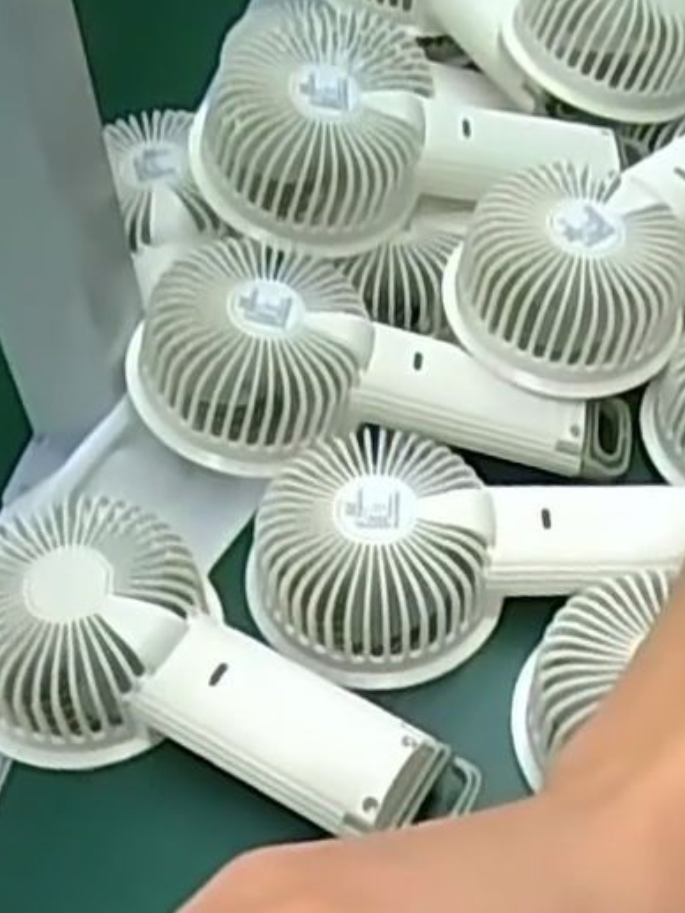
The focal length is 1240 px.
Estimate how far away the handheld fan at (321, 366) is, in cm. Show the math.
Opposite edges: (129, 397), (624, 403)
Actual size ~ 18.4 cm
Size in the image = sqrt((624 - 129)**2 + (403 - 397)**2) = 495 px
Distance from the camera = focal length * actual size / size in the image = 1240 * 18.4 / 495 = 46.1 cm
